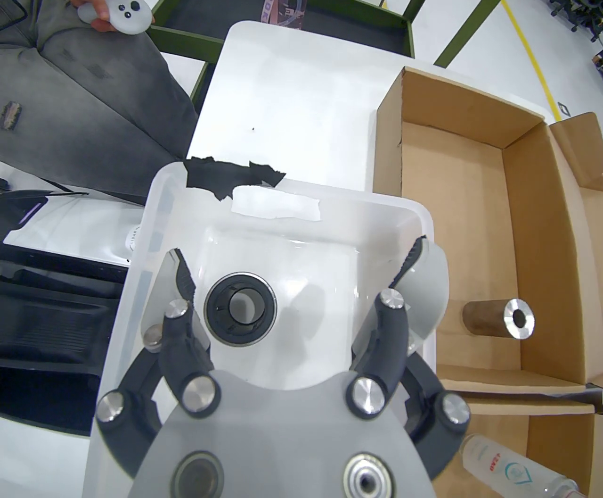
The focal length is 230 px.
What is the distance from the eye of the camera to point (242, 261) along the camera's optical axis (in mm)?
237

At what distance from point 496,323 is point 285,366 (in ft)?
0.692

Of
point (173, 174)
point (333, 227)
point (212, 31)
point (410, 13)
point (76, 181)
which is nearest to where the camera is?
point (173, 174)

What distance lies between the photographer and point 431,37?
1.375 meters

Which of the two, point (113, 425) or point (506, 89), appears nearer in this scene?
point (113, 425)

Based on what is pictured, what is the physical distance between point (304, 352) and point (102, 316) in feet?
1.639

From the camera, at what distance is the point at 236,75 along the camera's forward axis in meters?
0.300

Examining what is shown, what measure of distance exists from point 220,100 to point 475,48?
83.86 inches

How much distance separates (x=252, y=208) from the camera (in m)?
0.198

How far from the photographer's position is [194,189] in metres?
0.174

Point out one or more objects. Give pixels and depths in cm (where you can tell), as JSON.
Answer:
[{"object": "black bearing ring", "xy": [240, 310]}, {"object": "clear plastic bin", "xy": [141, 263]}, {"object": "metal cylinder", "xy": [499, 319], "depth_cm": 20.3}]

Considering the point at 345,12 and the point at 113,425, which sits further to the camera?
the point at 345,12

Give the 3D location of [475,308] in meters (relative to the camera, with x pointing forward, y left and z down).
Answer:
(0.234, -0.197, 0.074)

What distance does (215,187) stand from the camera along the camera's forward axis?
166 mm

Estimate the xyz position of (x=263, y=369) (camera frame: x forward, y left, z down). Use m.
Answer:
(0.213, 0.030, 0.123)

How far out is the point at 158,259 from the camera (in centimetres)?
15.6

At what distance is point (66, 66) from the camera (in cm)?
34.8

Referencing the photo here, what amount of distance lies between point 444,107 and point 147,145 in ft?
1.748
